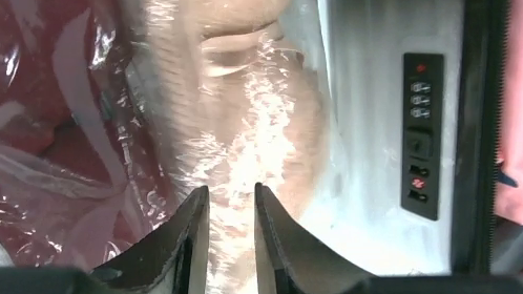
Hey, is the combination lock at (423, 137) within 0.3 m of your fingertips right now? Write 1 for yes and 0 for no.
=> 1
